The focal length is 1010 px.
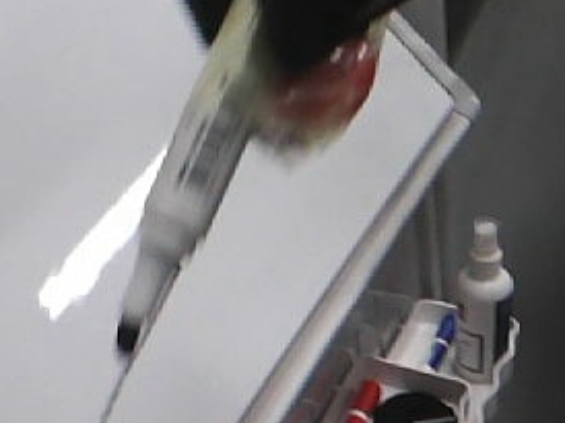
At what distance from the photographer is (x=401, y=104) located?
0.694 metres

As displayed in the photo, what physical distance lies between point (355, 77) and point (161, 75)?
0.364 m

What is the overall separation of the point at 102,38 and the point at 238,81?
36.1 centimetres

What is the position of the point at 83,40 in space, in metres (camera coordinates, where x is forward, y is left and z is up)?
(0.533, 0.104, 0.090)

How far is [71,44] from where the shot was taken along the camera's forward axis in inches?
20.71

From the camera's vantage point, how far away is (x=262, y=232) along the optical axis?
55.5cm

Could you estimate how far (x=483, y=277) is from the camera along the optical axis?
29.42 inches

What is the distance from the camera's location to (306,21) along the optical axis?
0.646 feet

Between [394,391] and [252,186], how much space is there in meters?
0.235

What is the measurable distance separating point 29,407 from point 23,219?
0.289 ft

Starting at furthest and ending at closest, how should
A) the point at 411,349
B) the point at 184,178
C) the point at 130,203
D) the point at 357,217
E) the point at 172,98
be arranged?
the point at 411,349 → the point at 357,217 → the point at 172,98 → the point at 130,203 → the point at 184,178

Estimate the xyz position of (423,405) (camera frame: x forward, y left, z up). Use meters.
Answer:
(0.710, -0.099, -0.136)

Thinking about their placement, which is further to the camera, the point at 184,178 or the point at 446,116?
the point at 446,116

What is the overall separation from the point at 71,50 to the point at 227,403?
0.198m

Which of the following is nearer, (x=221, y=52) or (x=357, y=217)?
(x=221, y=52)

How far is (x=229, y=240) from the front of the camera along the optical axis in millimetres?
537

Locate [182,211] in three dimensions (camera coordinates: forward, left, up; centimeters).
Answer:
(19.2, 1.9, 0.0)

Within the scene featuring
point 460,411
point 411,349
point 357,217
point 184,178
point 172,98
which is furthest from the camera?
point 411,349

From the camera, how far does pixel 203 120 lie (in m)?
0.198

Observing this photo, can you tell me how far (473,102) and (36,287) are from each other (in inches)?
15.72

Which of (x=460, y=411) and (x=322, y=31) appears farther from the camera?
(x=460, y=411)

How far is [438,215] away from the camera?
2.640ft

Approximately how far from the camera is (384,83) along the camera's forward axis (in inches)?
27.25
